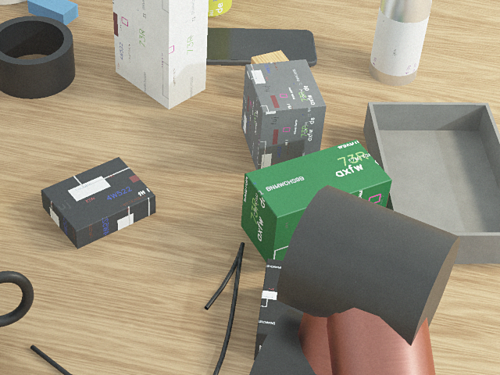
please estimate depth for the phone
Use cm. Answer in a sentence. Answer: That's 120.5 centimeters.
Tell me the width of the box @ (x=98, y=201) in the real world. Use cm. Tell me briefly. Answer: Somewhere near 9.4 centimeters.
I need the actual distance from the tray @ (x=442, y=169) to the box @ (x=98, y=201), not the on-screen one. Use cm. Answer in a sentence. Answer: I'd say 37.2 centimeters.
